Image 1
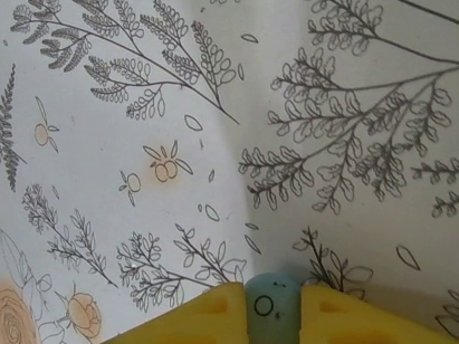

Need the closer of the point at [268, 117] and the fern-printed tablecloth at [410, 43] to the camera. The fern-printed tablecloth at [410, 43]
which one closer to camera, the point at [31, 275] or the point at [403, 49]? The point at [403, 49]
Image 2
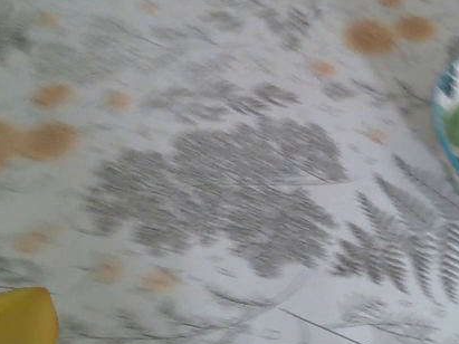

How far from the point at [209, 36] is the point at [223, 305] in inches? 7.9 inches
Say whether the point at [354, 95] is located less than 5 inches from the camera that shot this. No
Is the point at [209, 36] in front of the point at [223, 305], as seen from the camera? No
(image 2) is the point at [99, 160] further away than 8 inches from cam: Yes
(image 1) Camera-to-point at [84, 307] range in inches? 6.3 inches
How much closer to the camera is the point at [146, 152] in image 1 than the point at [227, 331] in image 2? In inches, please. 3.7 inches
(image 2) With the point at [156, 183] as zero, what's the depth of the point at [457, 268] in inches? -1.4 inches
